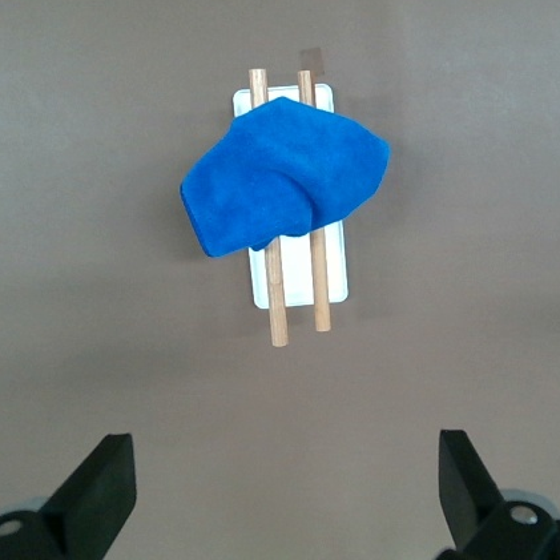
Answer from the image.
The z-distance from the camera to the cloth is 39.4cm.
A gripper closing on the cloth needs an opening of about 10.8cm.
